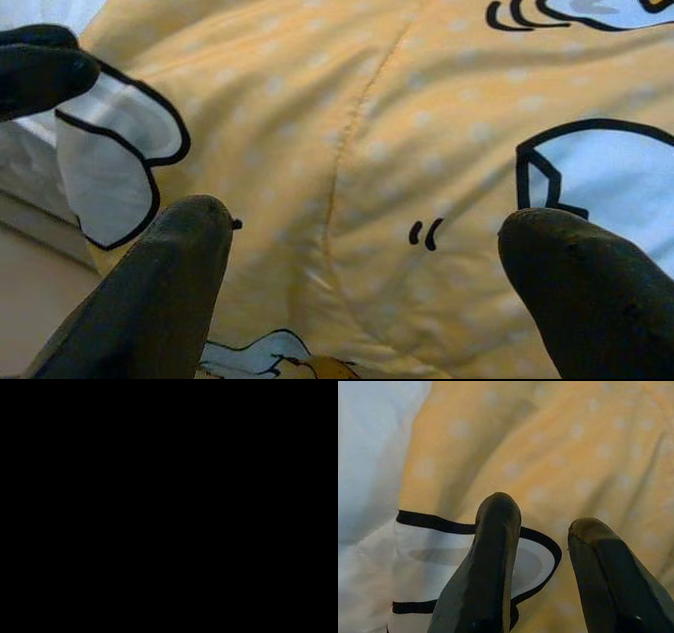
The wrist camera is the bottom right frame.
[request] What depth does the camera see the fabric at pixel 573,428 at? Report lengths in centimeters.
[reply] The fabric at pixel 573,428 sits about 17.1 cm away.
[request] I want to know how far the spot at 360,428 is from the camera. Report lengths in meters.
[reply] 0.185 m from the camera.
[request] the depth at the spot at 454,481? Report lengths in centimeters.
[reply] Its depth is about 14.3 cm.
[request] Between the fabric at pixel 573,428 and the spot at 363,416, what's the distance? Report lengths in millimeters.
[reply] Estimated: 140 mm.
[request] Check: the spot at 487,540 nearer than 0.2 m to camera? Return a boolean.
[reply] true
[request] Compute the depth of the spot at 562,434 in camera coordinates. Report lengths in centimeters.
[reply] Its depth is about 16.7 cm.
